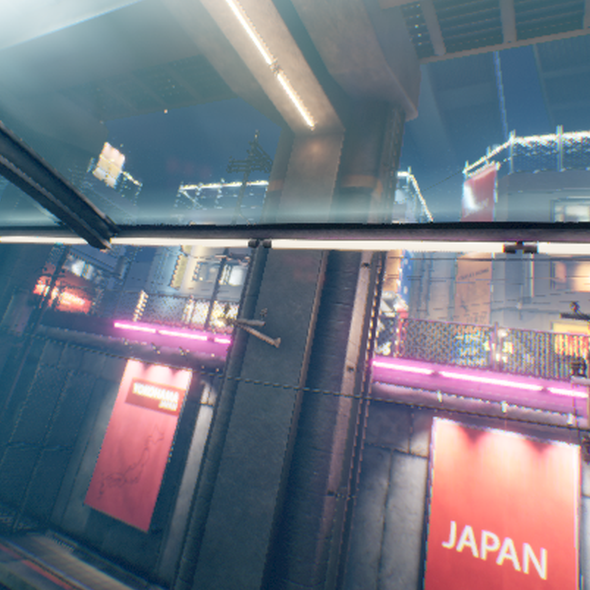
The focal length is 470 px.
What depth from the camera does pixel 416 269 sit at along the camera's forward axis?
31.4 meters

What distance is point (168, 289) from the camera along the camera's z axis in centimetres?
3511

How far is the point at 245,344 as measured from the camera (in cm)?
1207

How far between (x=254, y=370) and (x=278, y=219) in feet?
13.0

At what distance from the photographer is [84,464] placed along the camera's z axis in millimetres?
15991

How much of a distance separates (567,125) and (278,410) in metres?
37.8

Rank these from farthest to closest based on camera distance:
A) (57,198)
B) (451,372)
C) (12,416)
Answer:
1. (12,416)
2. (451,372)
3. (57,198)

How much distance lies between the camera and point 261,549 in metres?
10.0

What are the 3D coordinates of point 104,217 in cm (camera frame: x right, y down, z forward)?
(-236, -97, 555)

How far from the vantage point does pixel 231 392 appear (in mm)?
11832

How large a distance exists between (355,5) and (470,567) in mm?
11512

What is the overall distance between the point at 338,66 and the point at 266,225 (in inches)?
315

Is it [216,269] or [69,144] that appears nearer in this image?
[69,144]

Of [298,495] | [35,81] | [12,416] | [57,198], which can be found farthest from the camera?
[12,416]

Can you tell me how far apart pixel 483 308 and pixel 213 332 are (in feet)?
45.7

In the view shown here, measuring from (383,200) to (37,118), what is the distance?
14.1m

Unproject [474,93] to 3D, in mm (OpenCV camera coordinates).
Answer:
(14099, -16085, 36404)

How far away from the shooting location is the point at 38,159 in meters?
4.68

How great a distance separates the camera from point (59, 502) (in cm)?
1593

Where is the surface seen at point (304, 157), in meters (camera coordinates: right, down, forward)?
(0.24, -3.85, 12.67)

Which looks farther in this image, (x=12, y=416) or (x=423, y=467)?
(x=12, y=416)

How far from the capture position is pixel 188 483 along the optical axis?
14.2 metres

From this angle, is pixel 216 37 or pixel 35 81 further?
pixel 35 81
